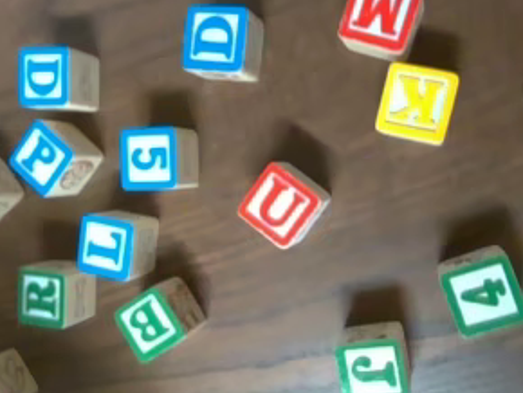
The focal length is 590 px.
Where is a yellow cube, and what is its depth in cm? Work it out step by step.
Position in the image: (421, 89)
Edge pixels: (409, 140), (424, 67)
Size in the image = √((424 - 409)² + (140 - 67)²) = 75 px
Physical size ≈ 3.1 cm
Distance from the camera = focal length · physical size / size in the image = 590 · 3.1 / 75 = 24.4 cm
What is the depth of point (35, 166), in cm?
30.6
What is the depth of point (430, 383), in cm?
29.0
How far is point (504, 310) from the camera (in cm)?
24.9
